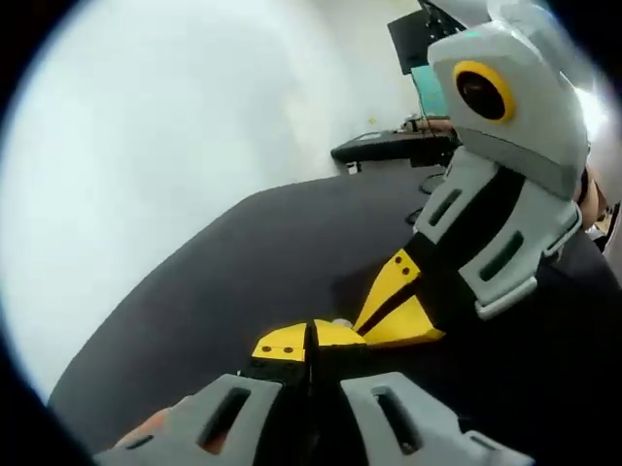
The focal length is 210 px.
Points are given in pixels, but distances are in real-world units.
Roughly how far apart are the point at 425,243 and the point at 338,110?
1.512m

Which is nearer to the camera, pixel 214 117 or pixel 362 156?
pixel 214 117

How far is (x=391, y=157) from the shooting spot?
1.119 metres

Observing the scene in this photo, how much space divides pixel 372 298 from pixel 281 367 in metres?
0.065

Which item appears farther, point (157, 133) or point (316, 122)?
point (316, 122)

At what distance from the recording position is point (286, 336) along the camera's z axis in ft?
0.296

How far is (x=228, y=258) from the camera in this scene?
0.878ft

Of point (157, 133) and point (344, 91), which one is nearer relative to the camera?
point (157, 133)

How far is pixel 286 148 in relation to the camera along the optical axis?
75.2 centimetres

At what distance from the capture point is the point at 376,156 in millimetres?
1146

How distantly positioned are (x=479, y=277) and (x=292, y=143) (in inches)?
33.11

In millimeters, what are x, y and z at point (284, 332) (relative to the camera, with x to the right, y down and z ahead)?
(-16, 50, 94)

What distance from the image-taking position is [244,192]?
0.559 m

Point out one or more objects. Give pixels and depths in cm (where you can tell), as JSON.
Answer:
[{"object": "dark desk", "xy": [395, 147], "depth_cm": 107.6}, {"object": "white connector", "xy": [342, 322]}, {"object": "monitor", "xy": [424, 40]}, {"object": "black table", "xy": [242, 262], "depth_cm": 24.9}]

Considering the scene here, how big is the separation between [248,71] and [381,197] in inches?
25.62

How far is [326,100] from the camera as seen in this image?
1122 millimetres

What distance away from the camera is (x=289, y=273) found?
20.3 cm

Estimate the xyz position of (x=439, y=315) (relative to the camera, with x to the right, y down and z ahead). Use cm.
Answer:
(5.3, 3.5, 7.1)
